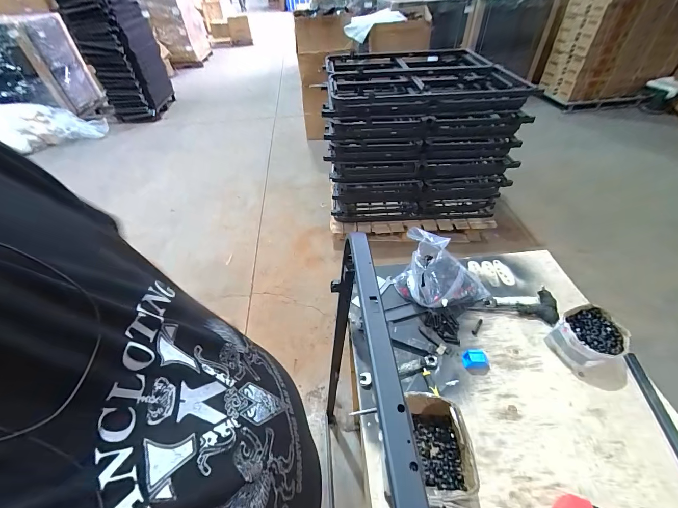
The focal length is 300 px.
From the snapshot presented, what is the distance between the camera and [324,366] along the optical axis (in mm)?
1450

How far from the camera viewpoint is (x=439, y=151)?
1.748m

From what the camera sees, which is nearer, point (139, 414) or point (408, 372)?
point (139, 414)

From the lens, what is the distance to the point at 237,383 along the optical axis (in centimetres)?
27.6

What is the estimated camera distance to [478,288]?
0.803 metres

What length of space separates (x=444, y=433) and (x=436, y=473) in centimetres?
6.8

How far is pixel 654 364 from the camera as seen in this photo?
1.819 metres

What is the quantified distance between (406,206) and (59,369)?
1.993 meters

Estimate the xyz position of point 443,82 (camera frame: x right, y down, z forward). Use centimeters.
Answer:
(73.5, -120.3, 207.9)

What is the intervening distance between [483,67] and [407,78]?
525 mm

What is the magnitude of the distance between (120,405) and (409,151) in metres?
1.793

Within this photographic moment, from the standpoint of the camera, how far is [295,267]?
2054 millimetres

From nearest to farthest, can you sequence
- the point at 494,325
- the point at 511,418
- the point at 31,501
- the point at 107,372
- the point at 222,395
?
the point at 31,501 → the point at 107,372 → the point at 222,395 → the point at 511,418 → the point at 494,325

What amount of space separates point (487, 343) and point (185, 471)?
0.694 meters

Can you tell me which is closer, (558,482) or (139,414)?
(139,414)

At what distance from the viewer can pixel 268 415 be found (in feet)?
0.928

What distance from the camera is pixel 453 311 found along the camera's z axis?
2.530 feet

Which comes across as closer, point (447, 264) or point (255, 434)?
point (255, 434)

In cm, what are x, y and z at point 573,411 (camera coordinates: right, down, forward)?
(48.0, 32.2, 60.5)

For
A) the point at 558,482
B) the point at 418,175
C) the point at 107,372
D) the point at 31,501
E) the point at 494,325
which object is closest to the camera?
the point at 31,501

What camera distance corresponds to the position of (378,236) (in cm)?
212.9

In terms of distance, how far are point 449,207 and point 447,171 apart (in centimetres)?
30.2

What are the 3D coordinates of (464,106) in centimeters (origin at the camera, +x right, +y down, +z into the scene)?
(68.6, -80.9, 162.4)
